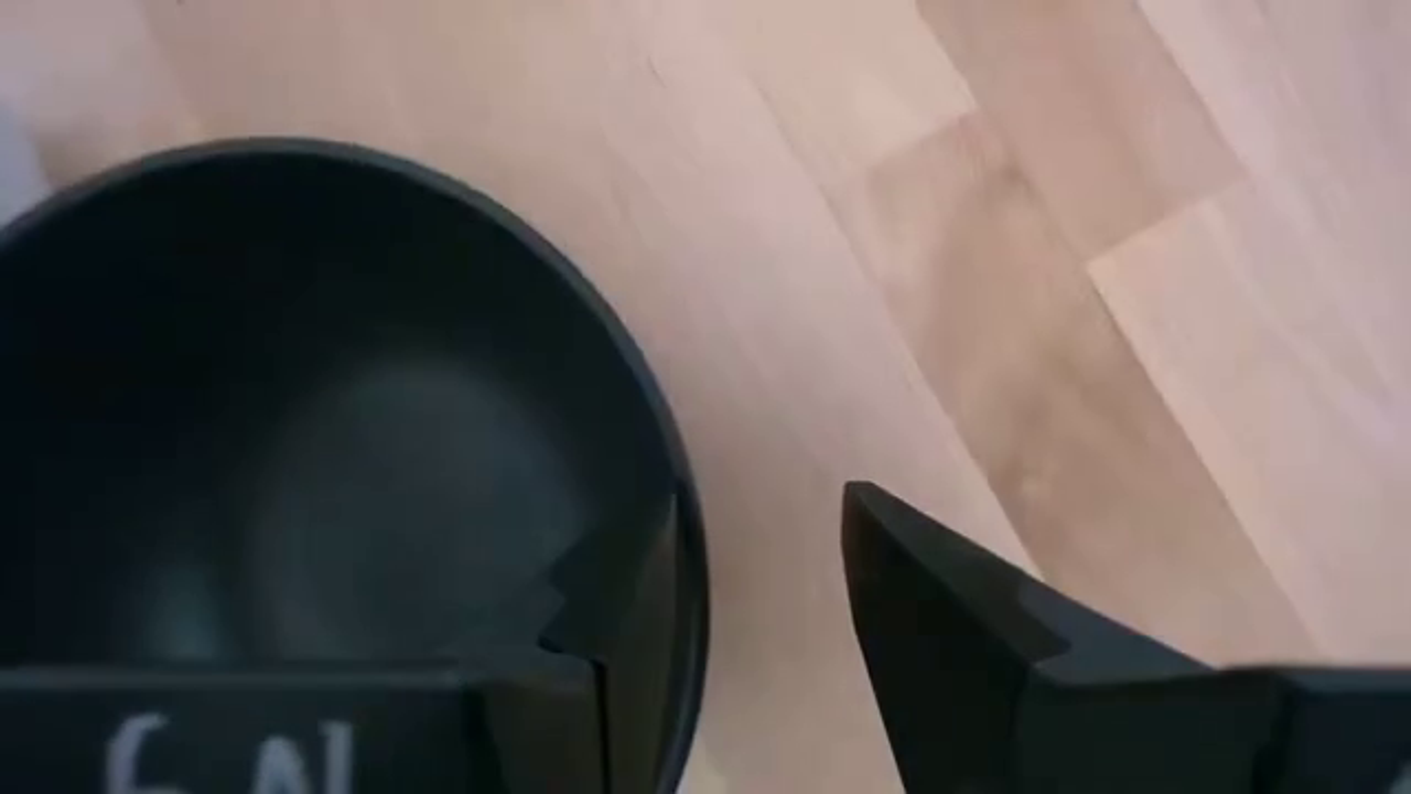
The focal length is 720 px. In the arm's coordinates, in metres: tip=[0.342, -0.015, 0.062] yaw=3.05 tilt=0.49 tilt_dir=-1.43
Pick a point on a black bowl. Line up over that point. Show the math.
Black bowl: pixel (336, 417)
Spot straight below the gripper: (778, 501)
Offset right in the image ≈ -0.096 m
Offset up in the image ≈ 0.018 m
Image right, in the arm's axes = (cos(yaw), sin(yaw)) = (cos(3.05), sin(3.05)) = (-0.996, 0.091)
Image up, in the arm's axes = (-sin(yaw), cos(yaw)) = (-0.091, -0.996)
Move = offset right × image right + offset up × image up = -0.096 × (-0.996, 0.091) + 0.018 × (-0.091, -0.996) = (0.094, -0.027) m
New position = tip + move = (0.342, -0.015) + (0.094, -0.027) = (0.436, -0.042) m
Distance to move = √(0.094² + (-0.027)²) = 0.098 m
Lined up already (within 0.02 m)? 0.098 ≥ 0.02, so no
